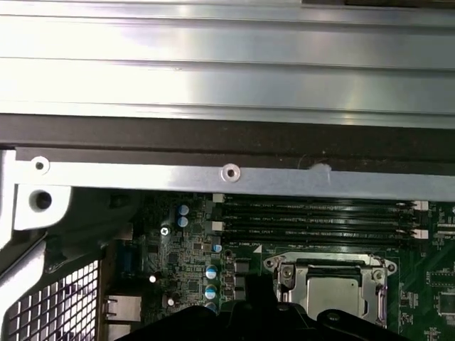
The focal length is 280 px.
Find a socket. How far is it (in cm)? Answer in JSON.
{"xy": [330, 284], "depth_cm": 20.7}
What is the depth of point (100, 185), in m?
0.073
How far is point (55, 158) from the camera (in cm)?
7.3
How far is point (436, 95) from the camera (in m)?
0.247
